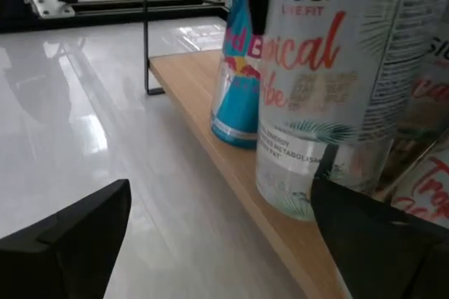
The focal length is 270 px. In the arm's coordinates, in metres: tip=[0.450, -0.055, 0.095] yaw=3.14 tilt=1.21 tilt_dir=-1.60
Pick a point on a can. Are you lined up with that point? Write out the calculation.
Can: pixel (235, 100)
Where the gripper would land if lowered vertically: (202, 287)
Offset right in the picture ≈ 0.017 m
Offset up in the picture ≈ 0.086 m
Picture right, in the arm's axes = (cos(yaw), sin(yaw)) = (cos(3.14), sin(3.14)) = (-1.000, 0.002)
Picture up, in the arm's axes = (-sin(yaw), cos(yaw)) = (-0.002, -1.000)
Move = offset right × picture right + offset up × picture up = 0.017 × (-1.000, 0.002) + 0.086 × (-0.002, -1.000) = (-0.017, -0.086) m
Target = tip + move = (0.450, -0.055) + (-0.017, -0.086) = (0.433, -0.141) m
Distance to move = √((-0.017)² + (-0.086)²) = 0.088 m
Lined up (within 0.02 m)? 0.088 ≥ 0.02, so no
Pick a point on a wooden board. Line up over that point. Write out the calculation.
Wooden board: pixel (184, 71)
Where the gripper would land if lowered vertically: (202, 287)
Offset right in the picture ≈ -0.020 m
Offset up in the picture ≈ 0.196 m
Picture right, in the arm's axes = (cos(yaw), sin(yaw)) = (cos(3.14), sin(3.14)) = (-1.000, 0.002)
Picture up, in the arm's axes = (-sin(yaw), cos(yaw)) = (-0.002, -1.000)
Move = offset right × picture right + offset up × picture up = -0.020 × (-1.000, 0.002) + 0.196 × (-0.002, -1.000) = (0.020, -0.196) m
Target = tip + move = (0.450, -0.055) + (0.020, -0.196) = (0.470, -0.251) m
Distance to move = √(0.020² + (-0.196)²) = 0.197 m
Already lined up (within 0.02 m)? 0.197 ≥ 0.02, so no
